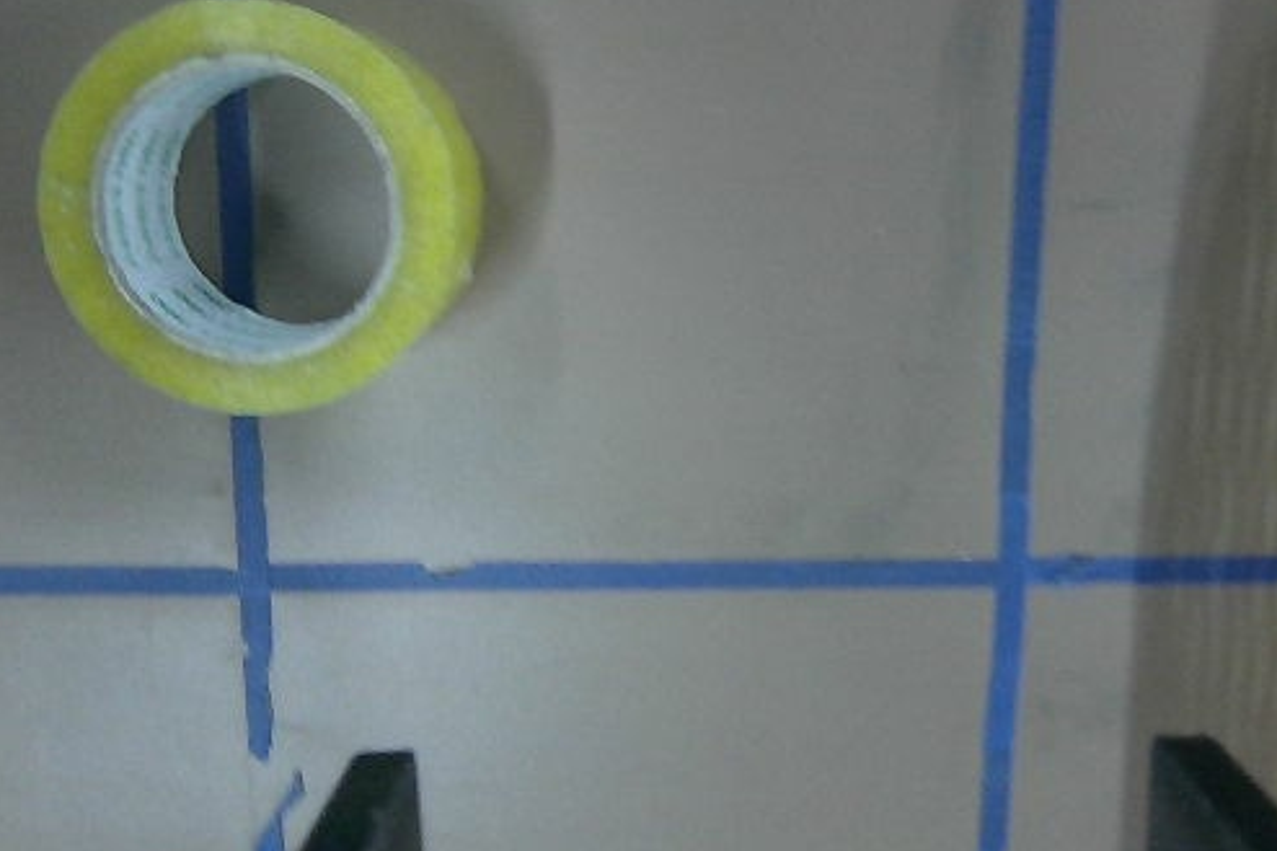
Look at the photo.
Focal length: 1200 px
Tell me the width of the tape at pixel (133, 285) in the real world. I need it in cm. Digits only.
10.9
Depth of the tape at pixel (133, 285) from the viewer, in cm? Digits only.
32.6
